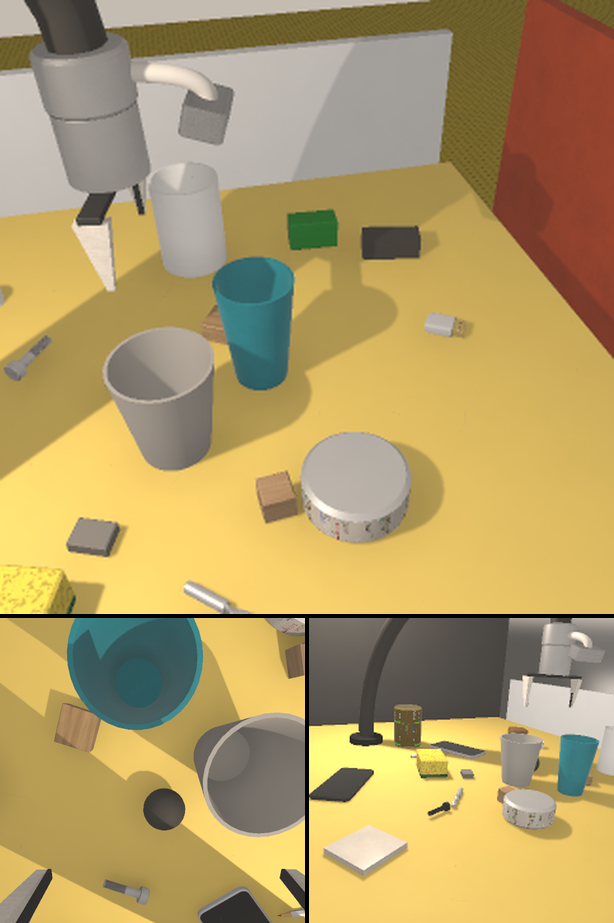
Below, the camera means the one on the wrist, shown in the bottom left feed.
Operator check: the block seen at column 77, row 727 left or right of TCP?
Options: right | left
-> left
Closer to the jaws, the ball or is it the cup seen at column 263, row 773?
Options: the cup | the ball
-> the ball
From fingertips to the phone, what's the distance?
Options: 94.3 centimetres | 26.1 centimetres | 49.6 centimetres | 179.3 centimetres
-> 26.1 centimetres
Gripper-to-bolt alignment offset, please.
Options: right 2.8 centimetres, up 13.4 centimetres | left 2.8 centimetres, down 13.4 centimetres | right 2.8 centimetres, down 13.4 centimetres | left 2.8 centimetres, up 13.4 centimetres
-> left 2.8 centimetres, down 13.4 centimetres
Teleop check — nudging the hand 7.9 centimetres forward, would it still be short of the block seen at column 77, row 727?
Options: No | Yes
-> Yes
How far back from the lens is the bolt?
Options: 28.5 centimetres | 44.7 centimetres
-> 28.5 centimetres
